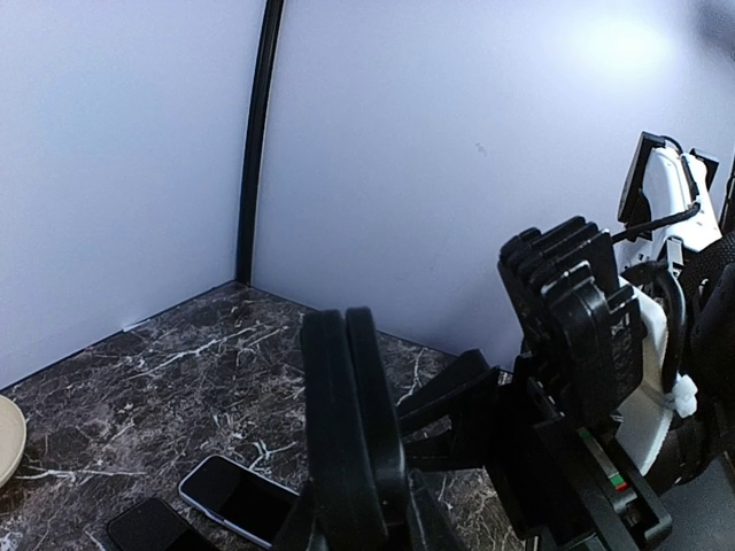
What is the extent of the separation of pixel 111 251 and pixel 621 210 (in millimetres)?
765

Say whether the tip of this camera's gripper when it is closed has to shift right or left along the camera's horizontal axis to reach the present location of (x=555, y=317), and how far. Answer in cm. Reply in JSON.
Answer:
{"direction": "right", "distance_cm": 3.8}

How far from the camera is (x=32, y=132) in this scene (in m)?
0.398

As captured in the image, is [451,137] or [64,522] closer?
[64,522]

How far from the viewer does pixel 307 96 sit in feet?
2.618

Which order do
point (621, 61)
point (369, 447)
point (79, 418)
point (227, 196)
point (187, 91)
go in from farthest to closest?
1. point (227, 196)
2. point (187, 91)
3. point (621, 61)
4. point (79, 418)
5. point (369, 447)

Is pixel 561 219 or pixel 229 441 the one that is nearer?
pixel 229 441

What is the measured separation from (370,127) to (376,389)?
757 millimetres

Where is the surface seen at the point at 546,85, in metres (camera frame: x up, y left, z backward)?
(0.348, -0.340, -0.602)

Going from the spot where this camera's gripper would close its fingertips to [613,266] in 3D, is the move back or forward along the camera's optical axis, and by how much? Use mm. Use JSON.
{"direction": "back", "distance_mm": 17}

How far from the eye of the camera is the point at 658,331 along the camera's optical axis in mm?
77

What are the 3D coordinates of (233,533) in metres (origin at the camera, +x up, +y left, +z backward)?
(-0.262, 0.127, -0.331)

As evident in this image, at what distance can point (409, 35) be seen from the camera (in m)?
0.672

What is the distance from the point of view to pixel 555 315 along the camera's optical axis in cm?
7.4

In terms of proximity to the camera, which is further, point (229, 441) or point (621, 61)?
point (621, 61)

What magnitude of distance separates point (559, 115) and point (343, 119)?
0.433 meters

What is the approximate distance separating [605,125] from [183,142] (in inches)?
31.25

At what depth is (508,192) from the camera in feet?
2.261

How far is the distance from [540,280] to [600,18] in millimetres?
755

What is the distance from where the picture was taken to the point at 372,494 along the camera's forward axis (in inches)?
2.48

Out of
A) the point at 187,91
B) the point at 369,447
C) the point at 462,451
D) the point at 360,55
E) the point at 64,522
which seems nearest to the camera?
the point at 369,447

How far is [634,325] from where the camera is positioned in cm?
7.4

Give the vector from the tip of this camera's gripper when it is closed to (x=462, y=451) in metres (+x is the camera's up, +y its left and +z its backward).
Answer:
(-0.024, -0.044, -0.068)

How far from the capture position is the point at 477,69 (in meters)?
0.644

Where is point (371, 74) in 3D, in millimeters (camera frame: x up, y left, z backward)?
(412, -27, -729)

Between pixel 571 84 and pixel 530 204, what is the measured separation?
243 millimetres

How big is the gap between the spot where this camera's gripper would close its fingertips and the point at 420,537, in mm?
34
